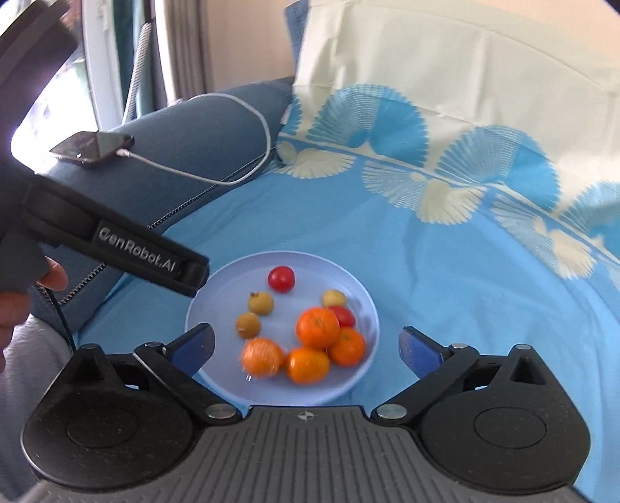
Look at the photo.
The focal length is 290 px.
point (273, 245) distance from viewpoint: 39.9 cm
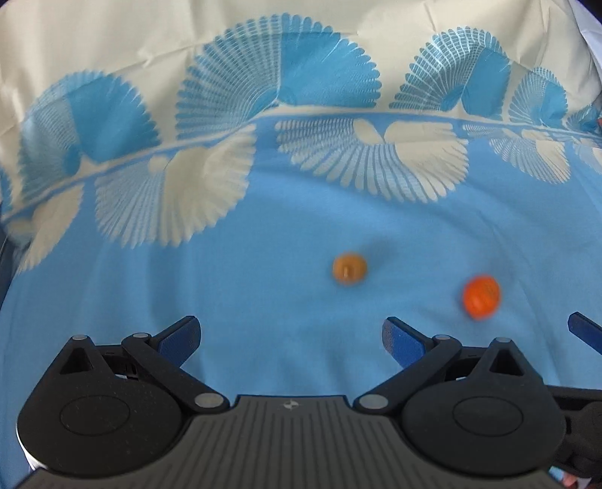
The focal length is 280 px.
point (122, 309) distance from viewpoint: 22.7 cm
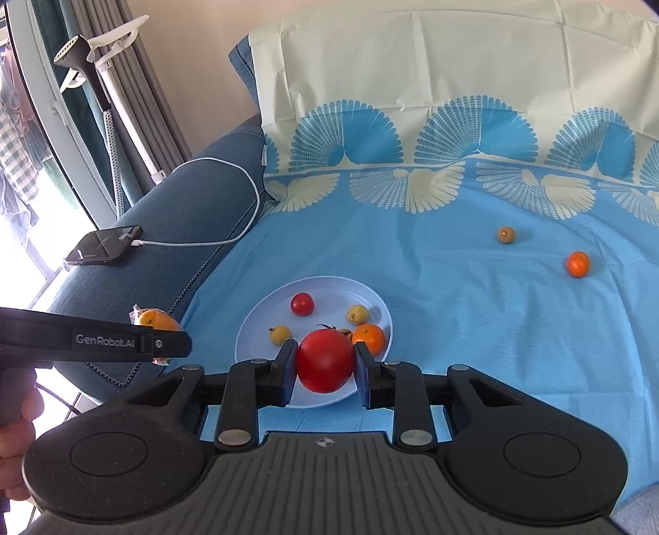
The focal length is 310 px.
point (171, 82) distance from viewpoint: 82.6 cm
